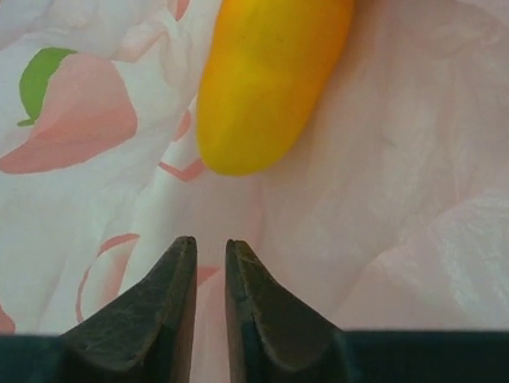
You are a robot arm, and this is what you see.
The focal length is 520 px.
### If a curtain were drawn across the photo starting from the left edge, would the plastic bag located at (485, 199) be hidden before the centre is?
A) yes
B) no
B)

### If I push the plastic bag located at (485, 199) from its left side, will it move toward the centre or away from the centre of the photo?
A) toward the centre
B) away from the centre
B)

